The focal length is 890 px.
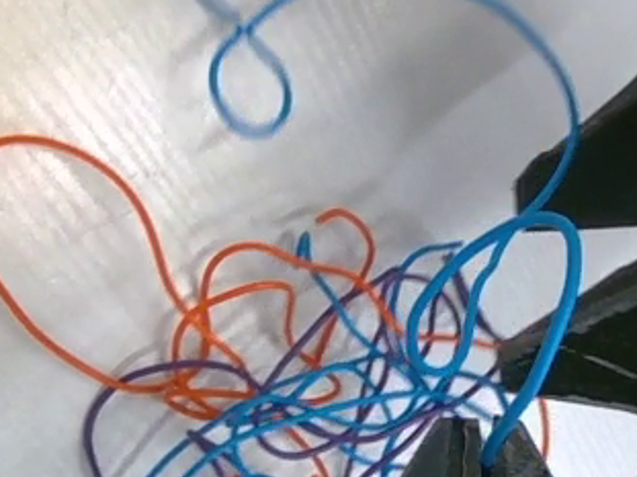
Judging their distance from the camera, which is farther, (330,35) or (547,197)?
(330,35)

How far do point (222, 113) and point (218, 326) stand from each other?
54mm

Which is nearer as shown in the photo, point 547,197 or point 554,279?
point 547,197

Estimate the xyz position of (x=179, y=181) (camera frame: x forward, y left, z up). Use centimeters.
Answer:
(23.2, 3.3, 1.4)

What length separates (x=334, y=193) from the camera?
24.8 centimetres

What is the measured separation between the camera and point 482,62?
0.266 metres

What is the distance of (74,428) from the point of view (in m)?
0.224

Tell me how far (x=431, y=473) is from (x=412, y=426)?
0.489 ft

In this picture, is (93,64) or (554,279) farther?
(554,279)

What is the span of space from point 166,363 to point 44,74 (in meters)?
0.072

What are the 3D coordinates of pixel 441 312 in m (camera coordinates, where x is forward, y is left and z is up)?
(0.264, -0.037, -0.022)

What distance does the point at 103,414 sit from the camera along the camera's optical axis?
22.6cm

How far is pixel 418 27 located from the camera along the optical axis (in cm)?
25.7

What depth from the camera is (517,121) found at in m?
0.272

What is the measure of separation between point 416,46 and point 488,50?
2.5 centimetres

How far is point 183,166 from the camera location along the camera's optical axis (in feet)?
0.763

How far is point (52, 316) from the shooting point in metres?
0.221

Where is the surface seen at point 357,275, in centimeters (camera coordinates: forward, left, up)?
(25.2, -1.1, -1.0)

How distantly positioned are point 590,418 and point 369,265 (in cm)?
10.1

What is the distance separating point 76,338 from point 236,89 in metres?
0.073

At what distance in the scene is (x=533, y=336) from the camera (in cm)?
18.1

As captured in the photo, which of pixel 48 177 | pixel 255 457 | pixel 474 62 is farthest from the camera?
pixel 474 62

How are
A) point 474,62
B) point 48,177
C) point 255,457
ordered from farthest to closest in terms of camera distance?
point 474,62 → point 255,457 → point 48,177
